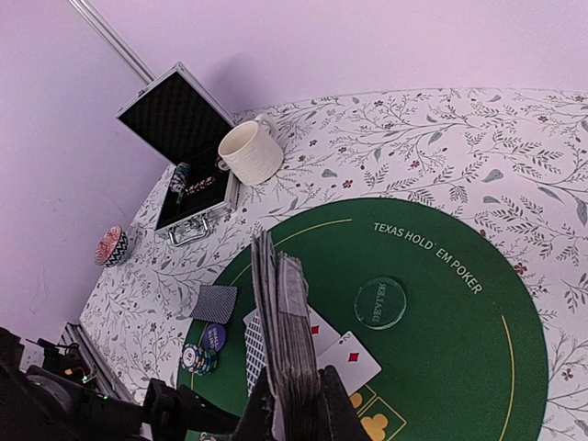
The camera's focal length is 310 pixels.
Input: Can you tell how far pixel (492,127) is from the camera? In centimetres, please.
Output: 38.8 centimetres
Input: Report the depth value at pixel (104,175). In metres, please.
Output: 0.773 metres
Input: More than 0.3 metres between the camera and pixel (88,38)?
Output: yep
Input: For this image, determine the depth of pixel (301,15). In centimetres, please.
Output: 48.2 centimetres
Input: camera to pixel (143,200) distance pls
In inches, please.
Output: 34.8 inches
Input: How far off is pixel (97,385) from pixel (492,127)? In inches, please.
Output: 34.0 inches
